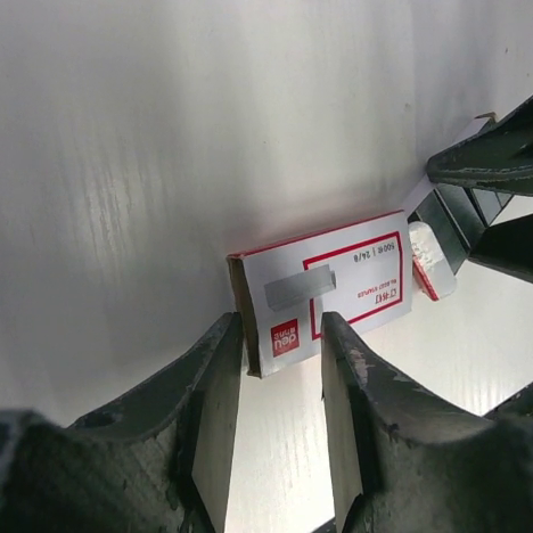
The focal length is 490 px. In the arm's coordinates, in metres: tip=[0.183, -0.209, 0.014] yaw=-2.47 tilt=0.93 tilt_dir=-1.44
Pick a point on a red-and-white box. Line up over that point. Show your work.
Red-and-white box: at (333, 270)
Where the gripper would land: (279, 322)
Gap right in the picture ≈ 0.017 m
Gap up in the picture ≈ 0.016 m
Picture right, in the arm's axes = (cos(yaw), sin(yaw)) = (cos(-2.47), sin(-2.47)) = (-0.783, -0.622)
Picture up, in the arm's axes = (-sin(yaw), cos(yaw)) = (0.622, -0.783)
Move = gap right × picture right + gap up × picture up = 0.017 × (-0.783, -0.622) + 0.016 × (0.622, -0.783) = (-0.003, -0.023) m
Target = tip + move = (0.183, -0.209) + (-0.003, -0.023) = (0.180, -0.232) m
Distance to move = √((-0.003)² + (-0.023)²) = 0.023 m
Lined up before moving (within 0.02 m)? 0.023 ≥ 0.02, so no
